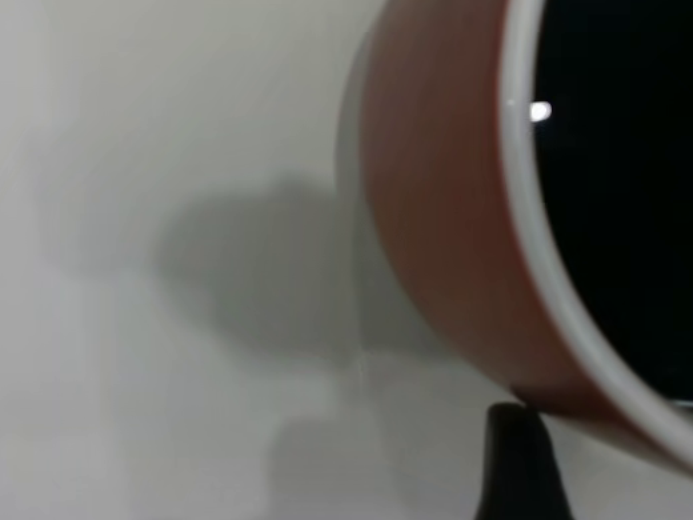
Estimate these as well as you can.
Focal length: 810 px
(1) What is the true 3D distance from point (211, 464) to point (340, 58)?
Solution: 9.0cm
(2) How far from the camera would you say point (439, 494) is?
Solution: 17.8cm
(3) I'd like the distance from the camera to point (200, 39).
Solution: 17.0cm
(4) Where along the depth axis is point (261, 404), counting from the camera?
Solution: 17.5cm
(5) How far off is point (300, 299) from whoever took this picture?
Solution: 17.4cm
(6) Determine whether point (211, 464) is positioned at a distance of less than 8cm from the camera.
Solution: nope
